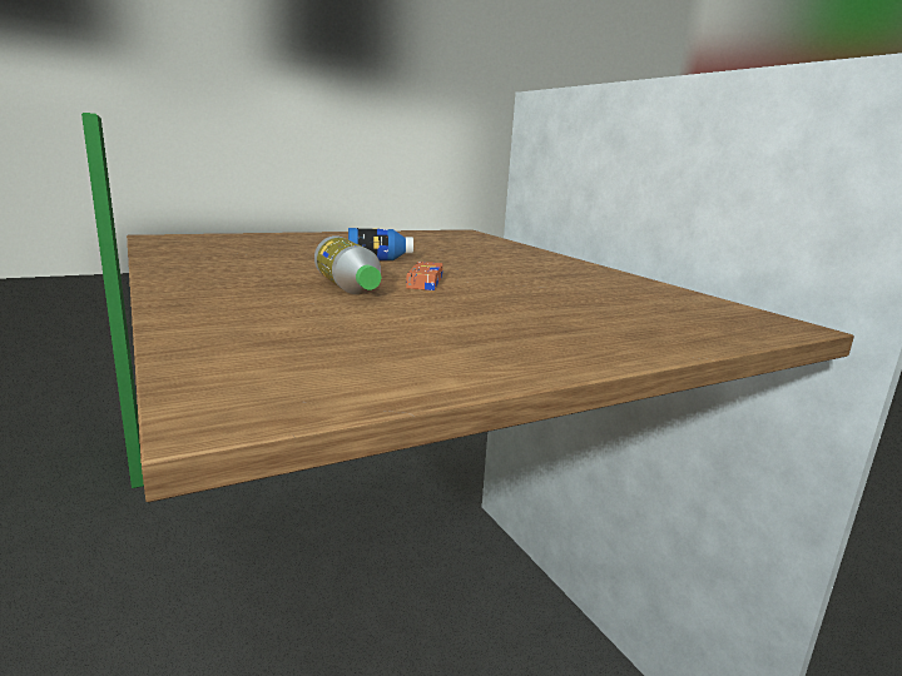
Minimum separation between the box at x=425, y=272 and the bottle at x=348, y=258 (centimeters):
4.7
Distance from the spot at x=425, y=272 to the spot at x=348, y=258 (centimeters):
13.1
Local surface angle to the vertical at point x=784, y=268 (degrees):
0
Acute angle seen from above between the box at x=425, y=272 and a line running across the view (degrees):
84
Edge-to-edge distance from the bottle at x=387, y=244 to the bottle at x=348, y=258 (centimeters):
11.8
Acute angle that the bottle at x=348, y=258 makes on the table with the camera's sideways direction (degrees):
62
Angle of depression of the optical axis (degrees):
18
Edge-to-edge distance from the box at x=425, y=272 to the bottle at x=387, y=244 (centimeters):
9.8
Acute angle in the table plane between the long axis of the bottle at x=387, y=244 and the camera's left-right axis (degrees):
11
